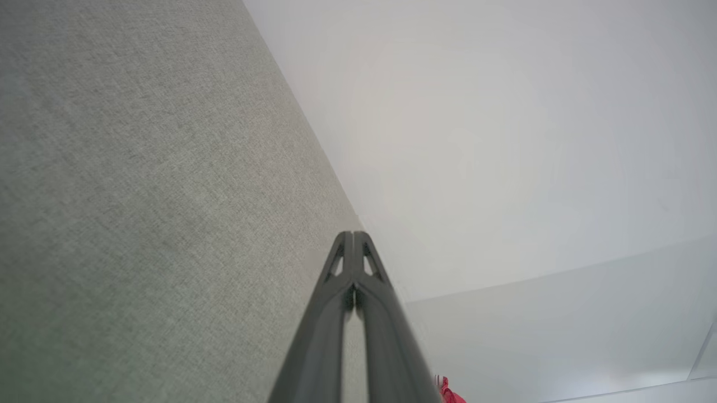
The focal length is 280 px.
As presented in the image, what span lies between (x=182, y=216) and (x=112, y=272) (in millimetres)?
43

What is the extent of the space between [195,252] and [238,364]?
0.07 metres

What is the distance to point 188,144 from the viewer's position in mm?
170

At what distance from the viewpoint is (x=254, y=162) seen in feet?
0.72

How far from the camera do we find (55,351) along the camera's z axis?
9.4 centimetres

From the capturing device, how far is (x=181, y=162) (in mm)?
161

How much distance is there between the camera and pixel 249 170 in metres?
0.21

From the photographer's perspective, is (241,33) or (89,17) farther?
(241,33)

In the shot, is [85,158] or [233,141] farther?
[233,141]

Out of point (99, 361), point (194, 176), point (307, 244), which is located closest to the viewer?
point (99, 361)

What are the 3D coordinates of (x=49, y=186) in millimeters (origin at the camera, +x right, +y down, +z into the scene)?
(-122, -2, 103)

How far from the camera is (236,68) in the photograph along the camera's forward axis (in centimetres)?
24.3

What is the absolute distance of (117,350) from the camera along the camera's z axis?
0.11 m

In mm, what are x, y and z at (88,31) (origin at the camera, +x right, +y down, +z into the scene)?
(-137, -84, 133)

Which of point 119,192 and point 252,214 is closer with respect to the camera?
point 119,192

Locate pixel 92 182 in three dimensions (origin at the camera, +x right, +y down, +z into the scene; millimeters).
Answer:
(-116, -4, 118)

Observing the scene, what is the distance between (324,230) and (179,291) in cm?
16.4

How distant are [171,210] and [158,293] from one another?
0.04 meters

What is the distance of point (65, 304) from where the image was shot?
0.10 m

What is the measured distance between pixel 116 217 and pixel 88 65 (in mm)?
79

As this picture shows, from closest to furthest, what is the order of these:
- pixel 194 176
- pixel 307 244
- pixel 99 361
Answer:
1. pixel 99 361
2. pixel 194 176
3. pixel 307 244

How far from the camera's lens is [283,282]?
20.6 centimetres

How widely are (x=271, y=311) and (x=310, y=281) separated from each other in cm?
5.4
